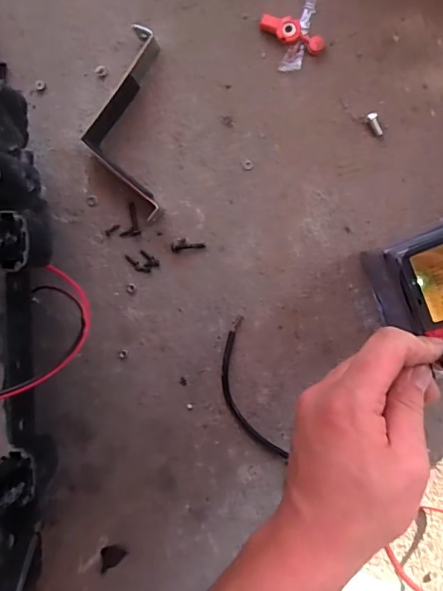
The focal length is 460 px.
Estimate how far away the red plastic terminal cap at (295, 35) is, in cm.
33.0
